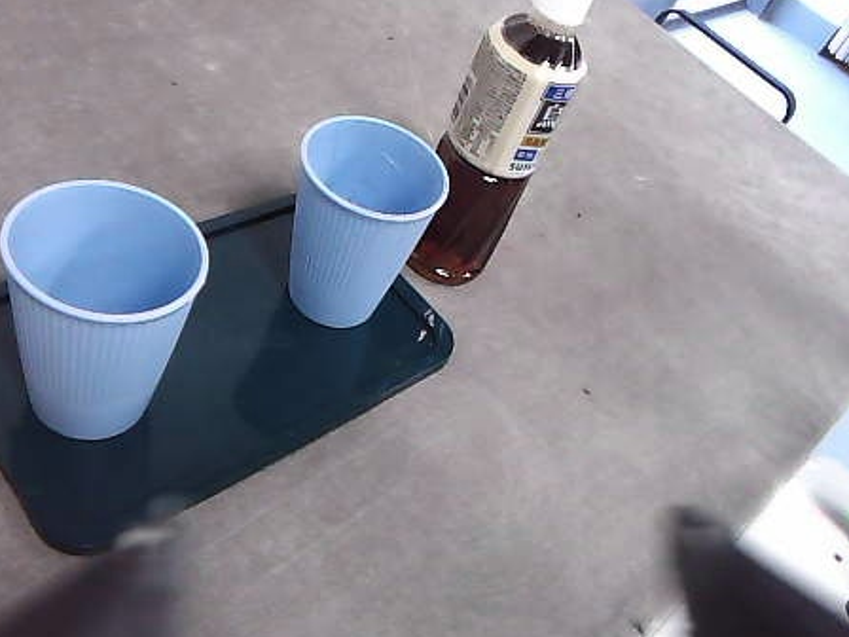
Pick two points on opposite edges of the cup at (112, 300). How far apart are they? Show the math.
Real span ≈ 12.0 cm
Opposite edges: (91, 181), (135, 421)
Apparent span = sqrt((135 - 91)^2 + (421 - 181)^2) = 244 px
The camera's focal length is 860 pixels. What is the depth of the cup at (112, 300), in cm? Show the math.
Depth = focal length * real span / apparent span = 860 * 12.0 / 244 = 42.3 cm
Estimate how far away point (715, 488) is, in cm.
55.6
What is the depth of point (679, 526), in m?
0.53
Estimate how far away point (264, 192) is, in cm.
59.7
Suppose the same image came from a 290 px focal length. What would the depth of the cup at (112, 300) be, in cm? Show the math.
Depth = focal length * real span / apparent span = 290 * 12.0 / 244 = 14.3 cm
